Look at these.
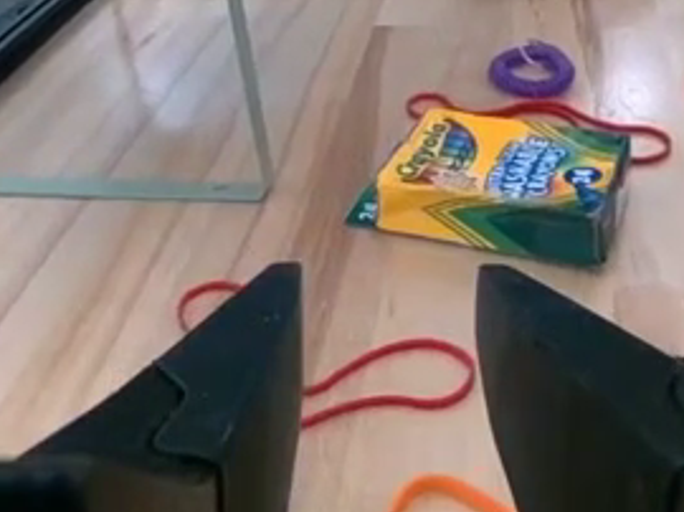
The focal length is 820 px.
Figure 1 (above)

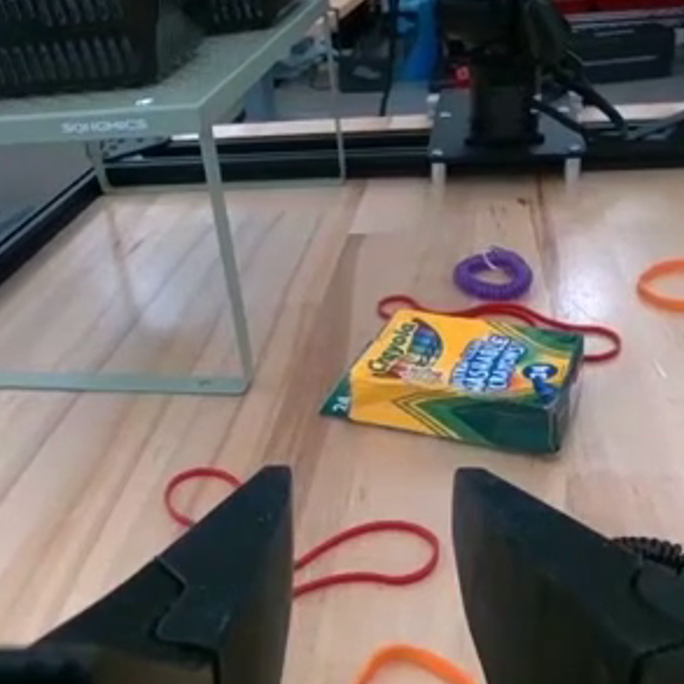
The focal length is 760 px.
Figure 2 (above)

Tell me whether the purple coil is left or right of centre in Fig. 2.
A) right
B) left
A
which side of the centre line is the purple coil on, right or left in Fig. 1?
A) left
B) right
B
